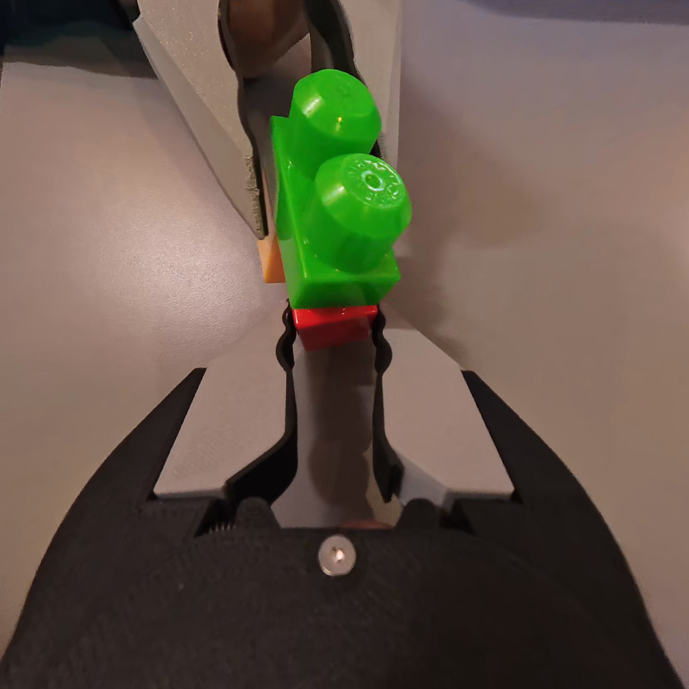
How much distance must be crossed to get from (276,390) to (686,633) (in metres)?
0.210

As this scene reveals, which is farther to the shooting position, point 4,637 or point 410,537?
point 4,637

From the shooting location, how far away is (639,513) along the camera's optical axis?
0.155 meters

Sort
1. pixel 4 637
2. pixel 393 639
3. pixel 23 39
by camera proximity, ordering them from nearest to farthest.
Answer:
pixel 393 639 → pixel 4 637 → pixel 23 39

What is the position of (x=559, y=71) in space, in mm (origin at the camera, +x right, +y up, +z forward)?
(128, 164, 190)

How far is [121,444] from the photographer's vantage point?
7.0 cm

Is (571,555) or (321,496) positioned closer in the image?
(571,555)

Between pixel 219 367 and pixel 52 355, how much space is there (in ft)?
0.446

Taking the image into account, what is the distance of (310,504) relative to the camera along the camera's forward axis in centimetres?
15.4

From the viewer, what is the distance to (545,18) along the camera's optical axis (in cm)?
19.6

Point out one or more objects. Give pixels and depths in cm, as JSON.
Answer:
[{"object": "red block", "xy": [325, 335], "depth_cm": 12.5}, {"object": "green block", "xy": [325, 217], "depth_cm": 7.9}, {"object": "orange block", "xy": [270, 264], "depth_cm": 12.8}]

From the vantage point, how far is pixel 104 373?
0.162m

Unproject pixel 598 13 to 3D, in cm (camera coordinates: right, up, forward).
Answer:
(15.6, 20.4, 19.6)

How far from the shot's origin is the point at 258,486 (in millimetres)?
68

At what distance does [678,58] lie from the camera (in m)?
0.192

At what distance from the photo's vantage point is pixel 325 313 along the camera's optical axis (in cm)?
11.1

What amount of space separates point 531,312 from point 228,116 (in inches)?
6.32

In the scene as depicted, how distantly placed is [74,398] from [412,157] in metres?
0.223
